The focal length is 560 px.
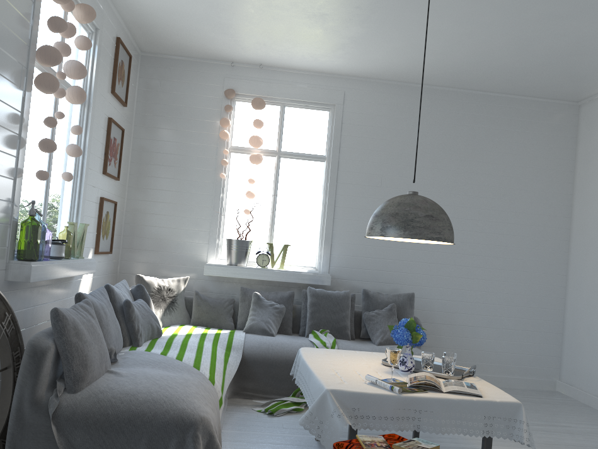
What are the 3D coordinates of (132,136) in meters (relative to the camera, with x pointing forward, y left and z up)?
(6.74, 2.00, 1.05)

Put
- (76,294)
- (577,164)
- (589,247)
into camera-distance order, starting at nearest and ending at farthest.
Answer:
1. (76,294)
2. (589,247)
3. (577,164)

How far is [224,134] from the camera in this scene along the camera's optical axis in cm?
671

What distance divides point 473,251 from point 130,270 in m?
4.22

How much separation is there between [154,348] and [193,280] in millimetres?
2083

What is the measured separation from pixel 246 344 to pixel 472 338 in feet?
10.1

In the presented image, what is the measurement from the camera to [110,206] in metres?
6.00

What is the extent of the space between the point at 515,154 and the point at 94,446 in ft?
19.6

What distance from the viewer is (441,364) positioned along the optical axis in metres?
4.02

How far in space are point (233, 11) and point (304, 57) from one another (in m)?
1.28

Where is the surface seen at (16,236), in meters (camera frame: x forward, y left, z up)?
(3.95, 1.99, -0.08)

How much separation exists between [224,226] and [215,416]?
11.7 ft

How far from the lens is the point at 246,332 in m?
5.91

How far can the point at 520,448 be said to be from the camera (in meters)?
4.55

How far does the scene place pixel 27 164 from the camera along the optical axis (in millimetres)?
4031

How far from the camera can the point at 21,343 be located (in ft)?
11.9

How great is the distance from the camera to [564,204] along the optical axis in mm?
7116

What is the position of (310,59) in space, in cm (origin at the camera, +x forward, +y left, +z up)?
(650, -14, 190)

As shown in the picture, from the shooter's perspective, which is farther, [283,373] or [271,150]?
[271,150]

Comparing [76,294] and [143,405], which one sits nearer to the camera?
[143,405]

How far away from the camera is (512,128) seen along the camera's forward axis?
711 centimetres

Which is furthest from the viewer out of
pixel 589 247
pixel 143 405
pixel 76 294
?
pixel 589 247

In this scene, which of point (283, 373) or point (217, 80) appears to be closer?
point (283, 373)
